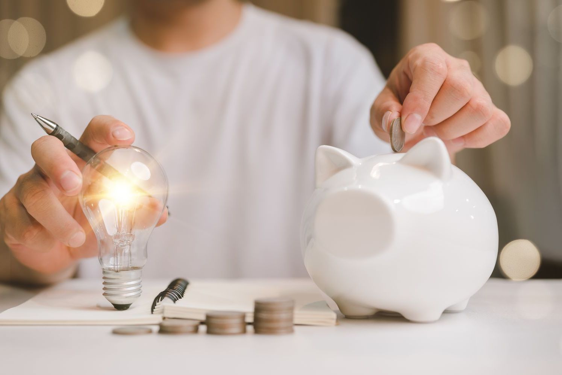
| the white piggy bank width, estimated | 11.6 centimetres |
| the pen near (82,149) depth | 55.1 centimetres |
| width of the light bulb glass | 5.1 centimetres |
| d(the white notebook near (187,306), the pen near (82,149)) | 13.7 centimetres |
| the white piggy bank near (397,233)–the light bulb glass near (123,214) distance | 19.1 centimetres |
